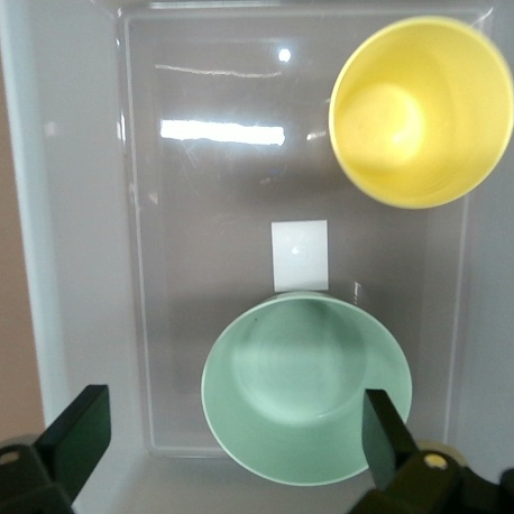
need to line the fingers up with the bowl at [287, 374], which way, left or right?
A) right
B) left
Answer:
A
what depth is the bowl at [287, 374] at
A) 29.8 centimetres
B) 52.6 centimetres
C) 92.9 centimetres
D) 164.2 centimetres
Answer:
A
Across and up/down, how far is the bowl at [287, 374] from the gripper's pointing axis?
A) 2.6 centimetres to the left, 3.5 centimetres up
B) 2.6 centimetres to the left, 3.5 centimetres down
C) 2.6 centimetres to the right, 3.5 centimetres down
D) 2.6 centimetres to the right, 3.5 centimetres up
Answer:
C
